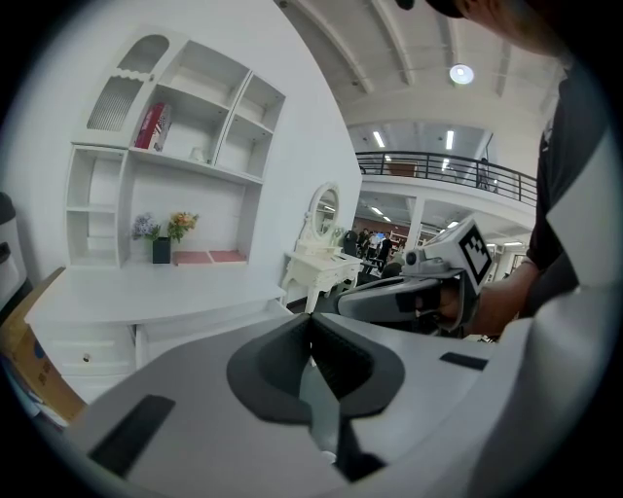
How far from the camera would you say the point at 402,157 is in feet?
11.860

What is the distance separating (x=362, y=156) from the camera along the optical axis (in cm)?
415.8

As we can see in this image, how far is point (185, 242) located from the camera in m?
0.763

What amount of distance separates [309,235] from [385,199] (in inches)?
173.66

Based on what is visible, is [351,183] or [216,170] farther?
[351,183]

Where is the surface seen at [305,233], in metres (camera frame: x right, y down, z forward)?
(-0.049, -0.131, 1.552)

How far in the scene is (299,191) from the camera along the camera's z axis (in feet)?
4.465

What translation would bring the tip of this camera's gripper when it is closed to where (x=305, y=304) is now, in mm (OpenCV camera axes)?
(-71, 757, 1826)

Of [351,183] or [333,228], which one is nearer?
[333,228]

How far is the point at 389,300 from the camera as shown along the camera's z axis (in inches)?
4.64

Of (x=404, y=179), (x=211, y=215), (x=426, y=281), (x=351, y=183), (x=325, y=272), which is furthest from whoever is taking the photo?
(x=404, y=179)

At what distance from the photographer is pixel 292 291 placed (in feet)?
5.420

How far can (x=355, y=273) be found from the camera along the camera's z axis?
186.5 cm

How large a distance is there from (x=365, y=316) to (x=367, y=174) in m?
4.762

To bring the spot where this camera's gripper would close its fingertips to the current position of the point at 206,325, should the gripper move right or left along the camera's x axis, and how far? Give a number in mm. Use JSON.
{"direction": "left", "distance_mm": 419}

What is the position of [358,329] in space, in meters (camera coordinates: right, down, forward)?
(0.029, 0.049, 0.077)

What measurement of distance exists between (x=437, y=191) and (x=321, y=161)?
3.434 meters

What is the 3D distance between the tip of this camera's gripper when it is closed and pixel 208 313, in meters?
0.503

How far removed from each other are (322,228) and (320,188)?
1.644ft

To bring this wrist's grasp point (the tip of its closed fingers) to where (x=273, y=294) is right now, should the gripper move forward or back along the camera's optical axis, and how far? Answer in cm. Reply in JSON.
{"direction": "forward", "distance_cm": 52.8}

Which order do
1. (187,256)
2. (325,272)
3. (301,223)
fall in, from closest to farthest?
(187,256) → (325,272) → (301,223)

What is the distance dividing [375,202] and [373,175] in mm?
1492

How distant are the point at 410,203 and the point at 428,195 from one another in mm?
1029

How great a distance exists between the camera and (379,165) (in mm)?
3998

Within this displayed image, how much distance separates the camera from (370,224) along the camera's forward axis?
5779mm

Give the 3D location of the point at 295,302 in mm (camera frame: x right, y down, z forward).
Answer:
(-184, 719, 1809)

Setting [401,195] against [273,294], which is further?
[401,195]
